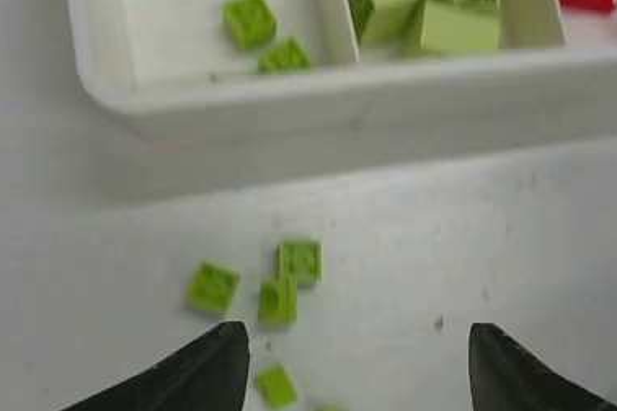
What's the camera's distance to the long shallow white plastic tray located at (356,95)?
A: 13 inches
B: 8 inches
C: 21 inches
Answer: B
